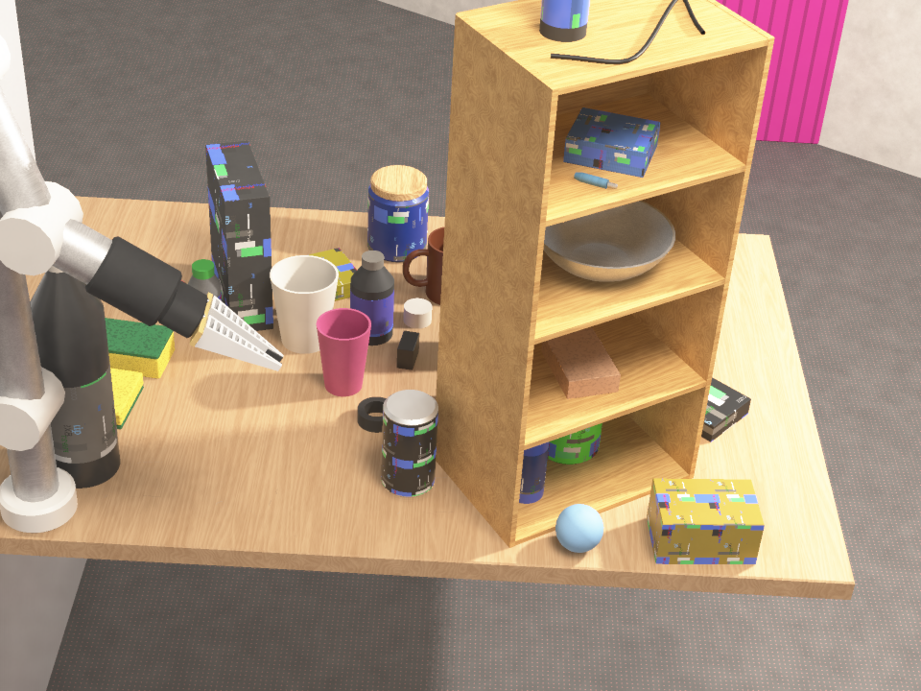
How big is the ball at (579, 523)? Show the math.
Real size ≈ 5.5 cm
Edges: (579, 504), (579, 552)
Apparent size = 552 − 504 = 48 px
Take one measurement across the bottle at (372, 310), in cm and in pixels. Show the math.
Real size ≈ 13.5 cm
Edges: (372, 250), (372, 345)
Apparent size = 345 − 250 = 95 px
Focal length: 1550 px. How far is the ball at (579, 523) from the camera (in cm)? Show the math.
Distance from the camera = focal length × real size / apparent size = 1550 × 5.5 / 48 = 177.6 cm
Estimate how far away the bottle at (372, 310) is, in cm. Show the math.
Distance from the camera = focal length × real size / apparent size = 1550 × 13.5 / 95 = 220.3 cm
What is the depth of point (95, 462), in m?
1.867
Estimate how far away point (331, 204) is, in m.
3.940
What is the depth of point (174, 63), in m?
4.521
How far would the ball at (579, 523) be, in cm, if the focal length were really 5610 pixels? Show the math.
Distance from the camera = focal length × real size / apparent size = 5610 × 5.5 / 48 = 642.8 cm
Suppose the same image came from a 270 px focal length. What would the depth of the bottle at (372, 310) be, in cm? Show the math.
Distance from the camera = focal length × real size / apparent size = 270 × 13.5 / 95 = 38.4 cm
